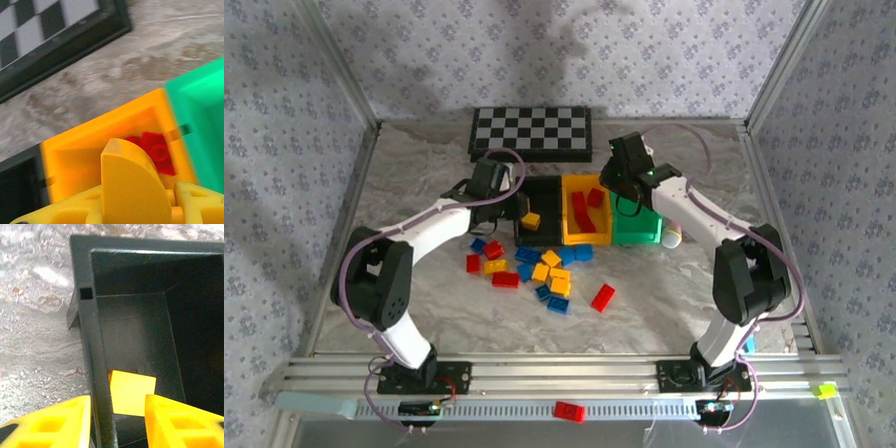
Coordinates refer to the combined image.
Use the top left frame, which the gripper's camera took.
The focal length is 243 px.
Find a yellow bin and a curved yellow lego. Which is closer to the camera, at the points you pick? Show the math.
Yellow bin: pixel (79, 153), depth ≈ 22.1 cm
Curved yellow lego: pixel (132, 203), depth ≈ 6.8 cm
Depths: 6.8 < 22.1
Answer: curved yellow lego
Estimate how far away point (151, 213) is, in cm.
6.8
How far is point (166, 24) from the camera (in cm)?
26.0
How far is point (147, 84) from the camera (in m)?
0.261
